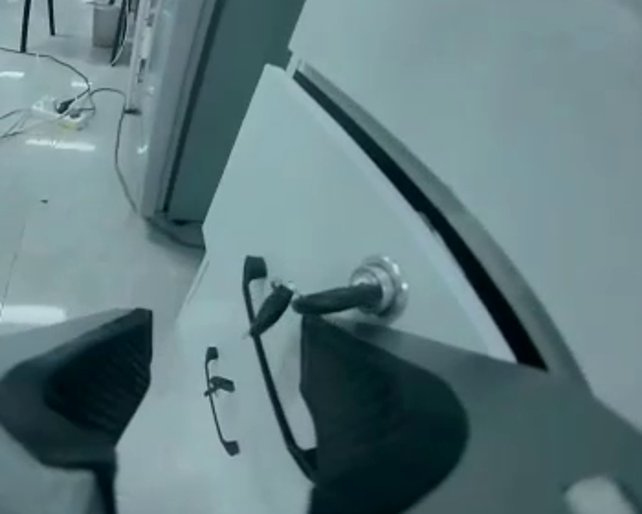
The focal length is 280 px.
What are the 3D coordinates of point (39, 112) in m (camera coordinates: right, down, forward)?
(-0.791, -0.379, 0.449)

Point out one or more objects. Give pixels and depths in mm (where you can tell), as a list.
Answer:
- lock (358,296): 106 mm
- thin black handle (266,373)

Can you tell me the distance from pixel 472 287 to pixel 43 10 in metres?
2.607

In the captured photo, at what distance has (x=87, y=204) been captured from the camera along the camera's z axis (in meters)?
0.462

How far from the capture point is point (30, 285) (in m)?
0.323

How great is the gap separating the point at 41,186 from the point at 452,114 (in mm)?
738

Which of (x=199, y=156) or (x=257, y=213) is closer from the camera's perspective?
(x=257, y=213)

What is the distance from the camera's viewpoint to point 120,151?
1.930ft

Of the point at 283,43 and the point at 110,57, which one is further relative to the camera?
the point at 110,57

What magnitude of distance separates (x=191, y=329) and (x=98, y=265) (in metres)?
0.248

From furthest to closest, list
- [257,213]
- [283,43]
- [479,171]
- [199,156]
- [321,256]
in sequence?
[199,156], [283,43], [257,213], [321,256], [479,171]

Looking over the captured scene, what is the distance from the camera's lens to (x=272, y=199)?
142mm

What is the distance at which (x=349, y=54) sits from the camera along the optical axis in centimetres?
11.3

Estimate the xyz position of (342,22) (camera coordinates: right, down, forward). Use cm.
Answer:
(1.9, -11.3, 11.2)

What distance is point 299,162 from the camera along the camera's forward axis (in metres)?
0.146

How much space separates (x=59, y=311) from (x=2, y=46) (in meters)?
1.407

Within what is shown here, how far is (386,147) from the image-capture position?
0.115 metres

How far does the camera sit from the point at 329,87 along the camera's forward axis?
14.1 centimetres
